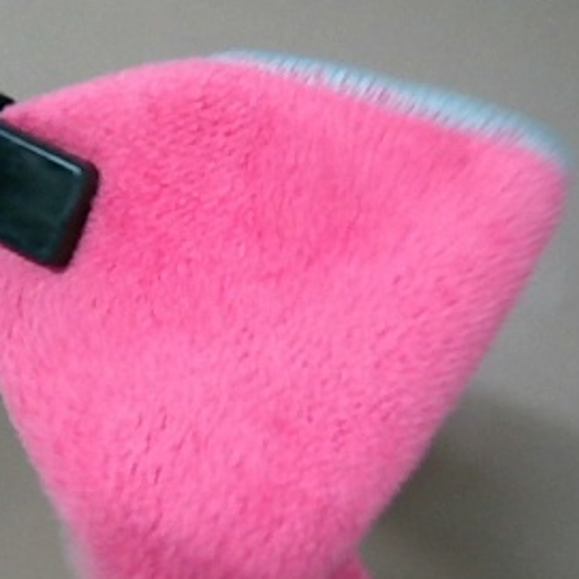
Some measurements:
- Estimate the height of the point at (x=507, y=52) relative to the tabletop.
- Measured up from the tabletop, the point at (x=507, y=52) is at 0.0 centimetres.
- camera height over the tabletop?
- The lens's height over the tabletop is 42.0 centimetres.
